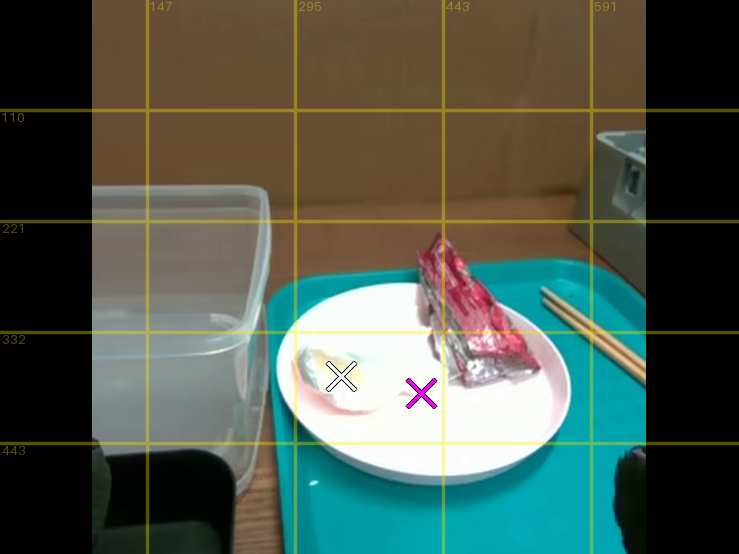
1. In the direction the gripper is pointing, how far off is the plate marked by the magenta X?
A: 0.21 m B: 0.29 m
A
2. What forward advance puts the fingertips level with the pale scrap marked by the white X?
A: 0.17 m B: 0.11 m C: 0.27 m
A
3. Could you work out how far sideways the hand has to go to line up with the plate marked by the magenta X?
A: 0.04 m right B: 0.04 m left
A
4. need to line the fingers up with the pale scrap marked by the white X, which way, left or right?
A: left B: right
A
